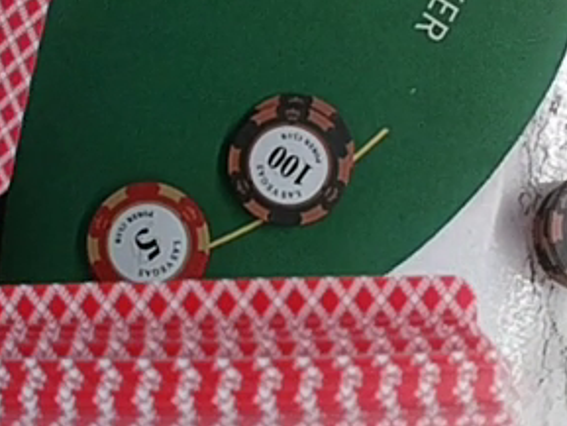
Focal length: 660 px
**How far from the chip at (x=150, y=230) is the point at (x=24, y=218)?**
4.8 cm.

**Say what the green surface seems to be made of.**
Felt or a similar fabric

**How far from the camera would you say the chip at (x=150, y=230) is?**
21.0 cm.

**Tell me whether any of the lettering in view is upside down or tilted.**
Yes, it is.

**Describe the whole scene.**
Two poker chips lie on a green table mat marked with a thin yellow line and some pale lettering. A red-and-white patterned stack, which looks like playing cards, fills the bottom of the view, with more of the same pattern at the upper left. Part of another dark chip is visible at the right edge, on a pale, shiny surface.

